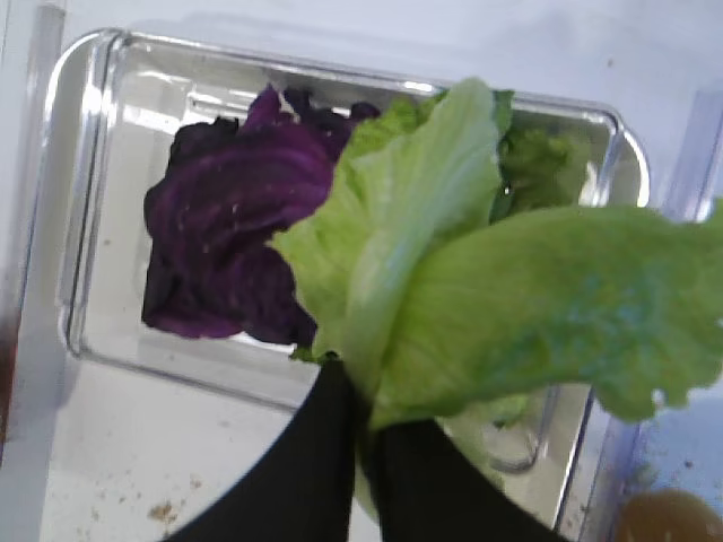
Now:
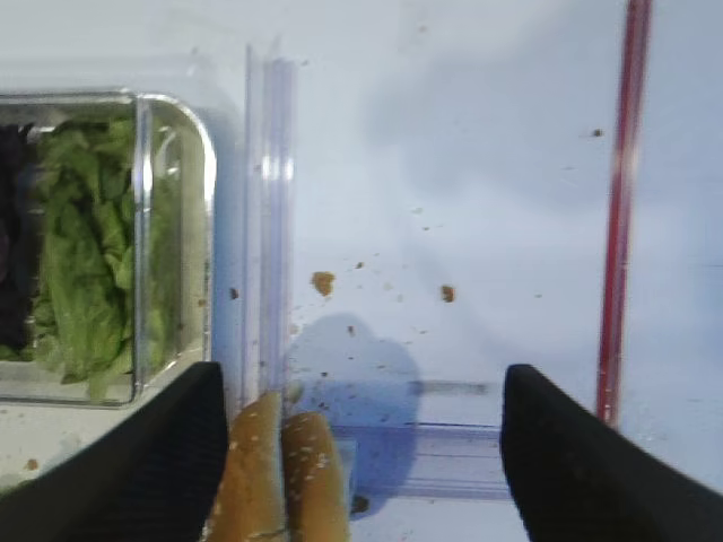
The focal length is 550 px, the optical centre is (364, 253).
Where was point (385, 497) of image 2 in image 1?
out of view
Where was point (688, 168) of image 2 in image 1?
out of view
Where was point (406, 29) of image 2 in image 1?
out of view
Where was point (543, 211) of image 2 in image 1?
out of view
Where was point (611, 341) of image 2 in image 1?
out of view
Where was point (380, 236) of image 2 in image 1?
out of view
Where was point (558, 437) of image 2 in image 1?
on the gripper
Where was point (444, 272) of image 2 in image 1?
out of view
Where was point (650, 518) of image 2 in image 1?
on the gripper
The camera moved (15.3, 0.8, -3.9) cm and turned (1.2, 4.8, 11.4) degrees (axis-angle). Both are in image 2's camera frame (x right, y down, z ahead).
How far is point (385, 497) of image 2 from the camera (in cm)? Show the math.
Same point in image 1: out of view, so can't triangulate
Estimated depth: about 28.5 cm
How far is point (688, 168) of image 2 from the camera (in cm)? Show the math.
Same point in image 1: out of view, so can't triangulate
Estimated depth: about 26.0 cm
